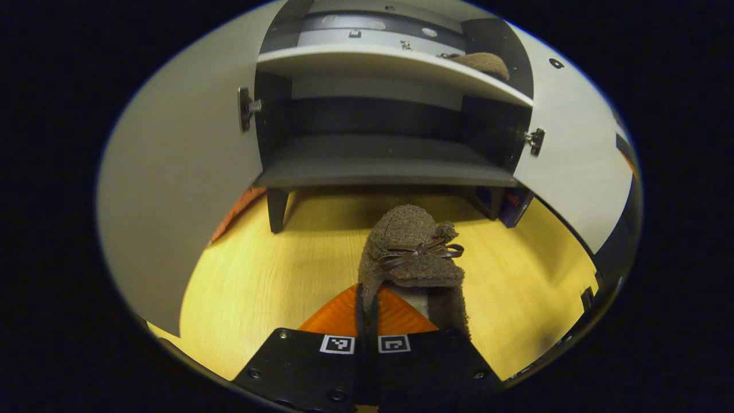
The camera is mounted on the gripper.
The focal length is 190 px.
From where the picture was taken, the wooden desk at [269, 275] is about 22 centimetres away.
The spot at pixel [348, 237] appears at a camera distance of 30 centimetres.
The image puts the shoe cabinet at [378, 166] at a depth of 25 centimetres.
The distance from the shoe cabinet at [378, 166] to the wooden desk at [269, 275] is 24 centimetres.
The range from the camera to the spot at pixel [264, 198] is 38 centimetres.
